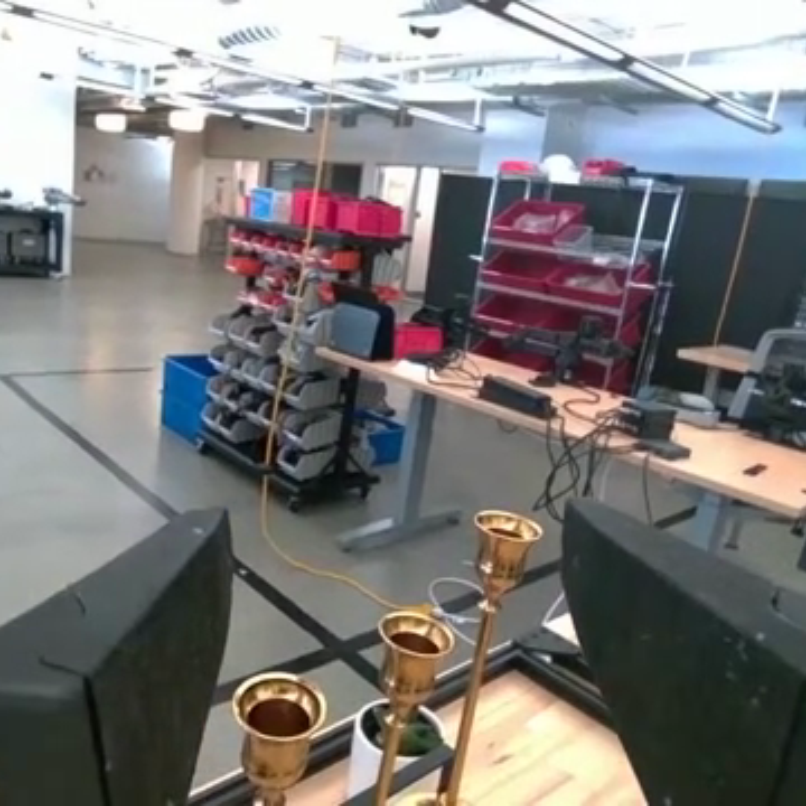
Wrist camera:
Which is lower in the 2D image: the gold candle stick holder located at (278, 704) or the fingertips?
The gold candle stick holder located at (278, 704).
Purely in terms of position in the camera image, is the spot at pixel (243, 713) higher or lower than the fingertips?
Lower.
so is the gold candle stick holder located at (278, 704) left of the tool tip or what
Yes.
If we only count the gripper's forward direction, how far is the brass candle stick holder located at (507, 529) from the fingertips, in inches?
8.5in.
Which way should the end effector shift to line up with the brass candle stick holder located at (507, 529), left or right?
Right.
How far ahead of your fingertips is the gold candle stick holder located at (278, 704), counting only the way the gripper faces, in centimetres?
11.0cm.
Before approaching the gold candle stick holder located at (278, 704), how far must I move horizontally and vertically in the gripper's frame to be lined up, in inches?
1.2in left and 5.2in down.
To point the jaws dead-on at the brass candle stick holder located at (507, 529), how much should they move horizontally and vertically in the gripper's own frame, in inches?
2.8in right and 4.7in down.
